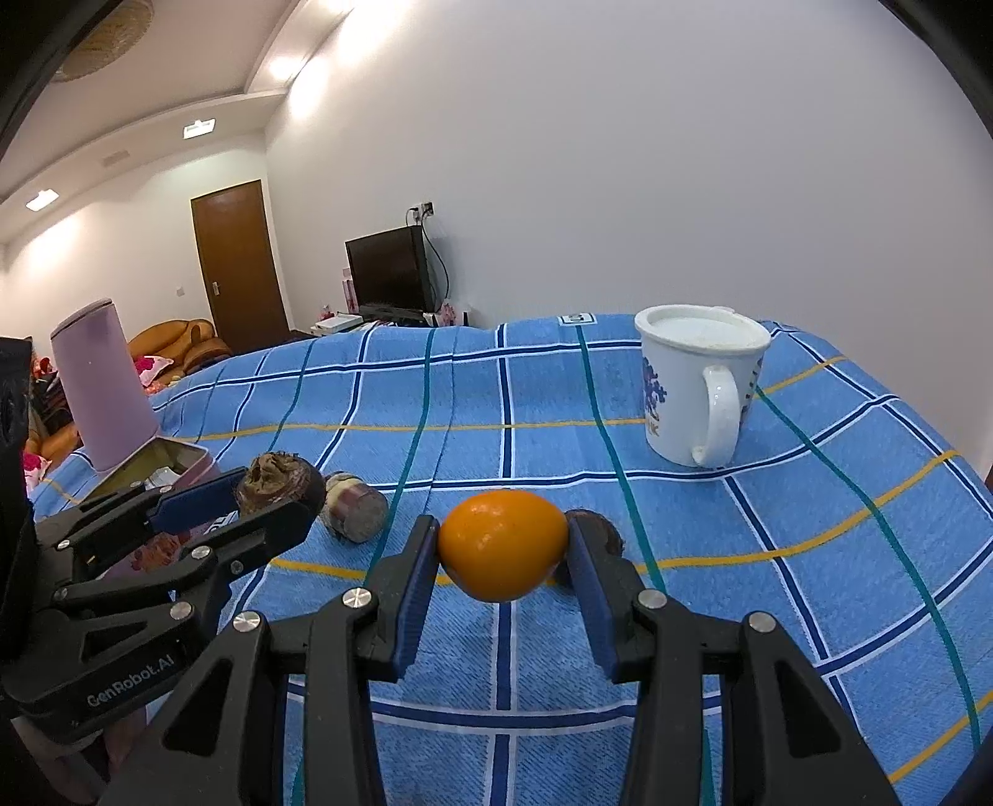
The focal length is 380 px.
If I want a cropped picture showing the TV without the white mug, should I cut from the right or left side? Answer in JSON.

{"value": "right"}

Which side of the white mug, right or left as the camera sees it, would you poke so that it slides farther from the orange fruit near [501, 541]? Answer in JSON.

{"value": "left"}

